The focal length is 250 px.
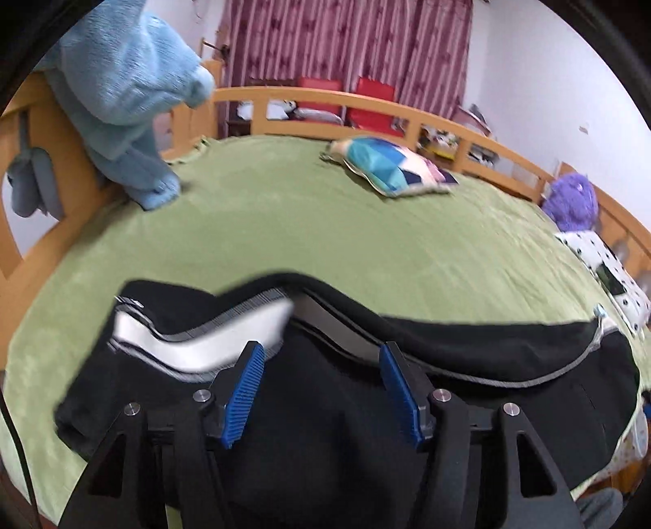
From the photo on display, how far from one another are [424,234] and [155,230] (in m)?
0.51

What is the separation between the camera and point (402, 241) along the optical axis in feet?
1.41

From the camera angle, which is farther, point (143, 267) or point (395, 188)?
point (395, 188)

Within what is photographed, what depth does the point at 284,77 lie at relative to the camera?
63.32 inches

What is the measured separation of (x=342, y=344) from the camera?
19.7 centimetres

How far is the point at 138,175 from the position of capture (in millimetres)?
381

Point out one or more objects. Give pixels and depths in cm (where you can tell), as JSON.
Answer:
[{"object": "patterned pillow", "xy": [391, 167], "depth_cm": 57.1}, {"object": "light blue blanket", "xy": [122, 89]}]

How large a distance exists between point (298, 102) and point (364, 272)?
1988 mm

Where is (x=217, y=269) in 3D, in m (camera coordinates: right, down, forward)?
(-0.137, -0.019, 0.311)

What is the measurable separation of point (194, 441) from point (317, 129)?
107.5 centimetres

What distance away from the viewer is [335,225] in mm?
438

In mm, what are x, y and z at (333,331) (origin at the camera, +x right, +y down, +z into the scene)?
(9, 38, 196)

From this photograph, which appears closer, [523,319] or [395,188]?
[523,319]

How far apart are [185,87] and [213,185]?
0.853ft

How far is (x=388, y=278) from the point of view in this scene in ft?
1.12

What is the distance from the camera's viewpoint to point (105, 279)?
25.8 centimetres

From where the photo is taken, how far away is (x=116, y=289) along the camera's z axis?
25.0 centimetres

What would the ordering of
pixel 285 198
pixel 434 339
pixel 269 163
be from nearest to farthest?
pixel 434 339 → pixel 285 198 → pixel 269 163
